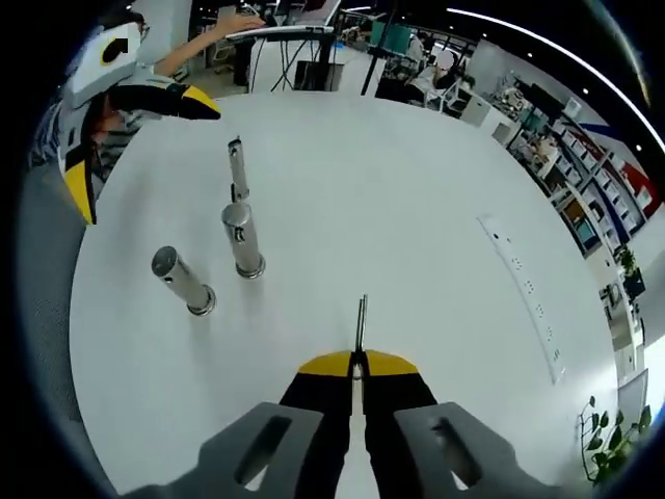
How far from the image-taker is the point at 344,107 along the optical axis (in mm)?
404

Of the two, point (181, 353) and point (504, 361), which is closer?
point (181, 353)

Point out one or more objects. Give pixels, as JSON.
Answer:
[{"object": "cotter pin", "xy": [360, 317]}]

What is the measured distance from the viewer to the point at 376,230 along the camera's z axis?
23.1cm

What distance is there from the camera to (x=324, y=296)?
0.590 ft

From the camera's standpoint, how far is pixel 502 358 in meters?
0.183

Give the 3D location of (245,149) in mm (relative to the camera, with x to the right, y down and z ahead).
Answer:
(-139, -146, 258)

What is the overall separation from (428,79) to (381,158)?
225.7 cm

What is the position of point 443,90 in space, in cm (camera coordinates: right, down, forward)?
(105.6, -177.1, 172.2)

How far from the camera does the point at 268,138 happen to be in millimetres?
281

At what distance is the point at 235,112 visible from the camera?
1.032ft

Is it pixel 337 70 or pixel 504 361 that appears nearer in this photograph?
pixel 504 361

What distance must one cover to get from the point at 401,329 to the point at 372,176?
0.198m

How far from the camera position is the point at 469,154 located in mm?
447

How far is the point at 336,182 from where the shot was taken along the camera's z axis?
0.257m

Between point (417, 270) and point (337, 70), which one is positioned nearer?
point (417, 270)

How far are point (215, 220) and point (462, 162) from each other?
1.536 ft

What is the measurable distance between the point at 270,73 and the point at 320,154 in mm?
1772
